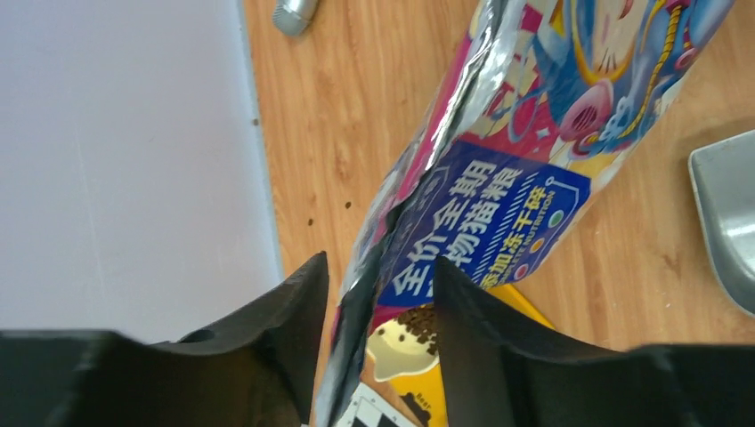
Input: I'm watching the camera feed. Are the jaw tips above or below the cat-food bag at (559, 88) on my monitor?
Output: below
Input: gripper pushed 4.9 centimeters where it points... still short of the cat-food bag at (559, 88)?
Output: yep
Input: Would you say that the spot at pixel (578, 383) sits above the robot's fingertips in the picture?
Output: nope
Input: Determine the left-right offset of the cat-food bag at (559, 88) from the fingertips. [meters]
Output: 0.075 right
